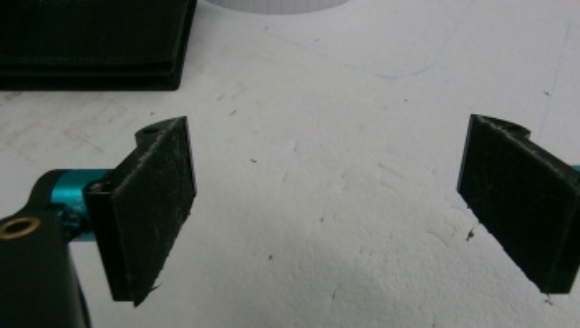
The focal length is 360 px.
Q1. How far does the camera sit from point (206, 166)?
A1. approx. 17.6cm

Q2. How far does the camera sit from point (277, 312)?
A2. approx. 13.4cm

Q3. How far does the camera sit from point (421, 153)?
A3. approx. 18.3cm

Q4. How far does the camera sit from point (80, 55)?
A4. approx. 20.5cm

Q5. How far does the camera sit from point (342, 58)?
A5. approx. 23.2cm

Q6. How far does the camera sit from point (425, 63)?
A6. approx. 23.0cm

